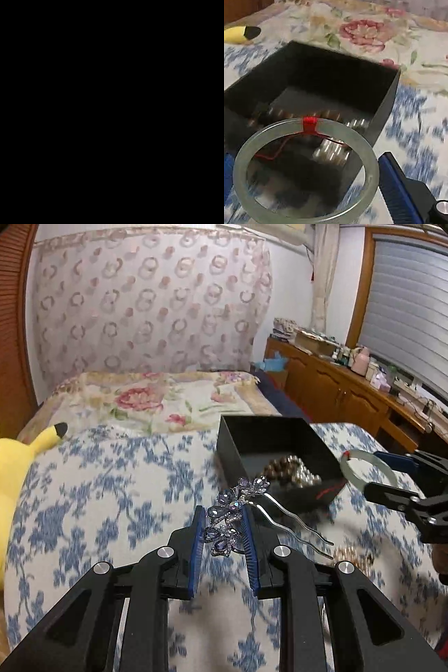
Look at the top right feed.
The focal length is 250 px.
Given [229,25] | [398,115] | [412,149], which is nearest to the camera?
[412,149]

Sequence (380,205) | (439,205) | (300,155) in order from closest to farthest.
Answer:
(439,205), (300,155), (380,205)

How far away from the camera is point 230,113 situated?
191 mm

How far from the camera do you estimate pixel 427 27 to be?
1.169 meters

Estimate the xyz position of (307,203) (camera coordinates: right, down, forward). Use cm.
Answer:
(-2.2, 7.6, 19.8)

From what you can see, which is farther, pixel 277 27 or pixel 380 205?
pixel 277 27

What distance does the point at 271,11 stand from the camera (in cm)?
118.5

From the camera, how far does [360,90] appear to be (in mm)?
267

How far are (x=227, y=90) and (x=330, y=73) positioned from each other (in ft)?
0.375

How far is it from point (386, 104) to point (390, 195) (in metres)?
0.131

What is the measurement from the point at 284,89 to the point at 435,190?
7.85 inches

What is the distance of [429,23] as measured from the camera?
120.3 cm

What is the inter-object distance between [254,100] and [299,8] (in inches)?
43.37

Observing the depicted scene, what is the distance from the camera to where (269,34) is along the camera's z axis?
970 mm

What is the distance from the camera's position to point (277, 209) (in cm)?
19.2

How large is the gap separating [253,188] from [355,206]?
0.127 meters

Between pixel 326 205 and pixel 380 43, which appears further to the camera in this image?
pixel 380 43

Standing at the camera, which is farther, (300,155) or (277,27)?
(277,27)

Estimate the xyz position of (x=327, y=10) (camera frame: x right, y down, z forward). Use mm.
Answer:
(-36, -527, 1246)

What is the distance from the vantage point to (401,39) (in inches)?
41.66

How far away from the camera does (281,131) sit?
0.454 ft

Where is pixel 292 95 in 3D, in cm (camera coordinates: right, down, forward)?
(-5.1, -1.9, 29.2)

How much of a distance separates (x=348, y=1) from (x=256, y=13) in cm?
53.3
